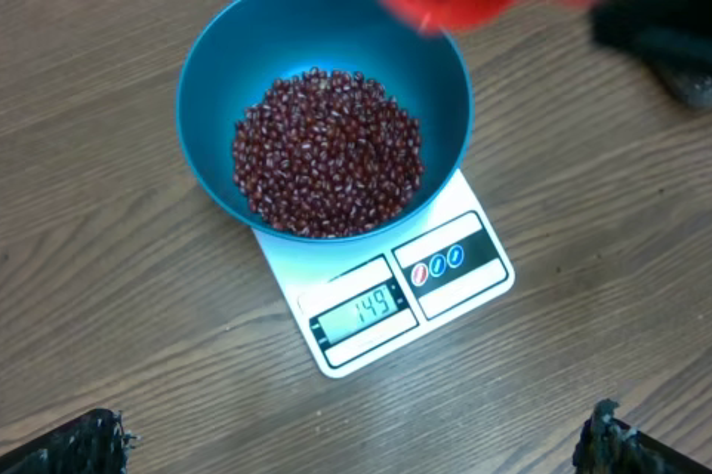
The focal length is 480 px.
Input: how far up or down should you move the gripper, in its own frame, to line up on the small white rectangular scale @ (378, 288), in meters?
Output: Move the gripper 0.087 m down.
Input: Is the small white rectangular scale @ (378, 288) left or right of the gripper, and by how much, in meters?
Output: Close to 0.014 m right.
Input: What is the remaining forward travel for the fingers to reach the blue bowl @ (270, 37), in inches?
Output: The blue bowl @ (270, 37): 11.0 in.
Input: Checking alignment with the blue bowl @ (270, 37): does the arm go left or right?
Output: Left!
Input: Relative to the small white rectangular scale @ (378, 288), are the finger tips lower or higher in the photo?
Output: The finger tips are lower in the photo.
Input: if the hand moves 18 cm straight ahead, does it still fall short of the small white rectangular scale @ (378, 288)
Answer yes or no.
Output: yes
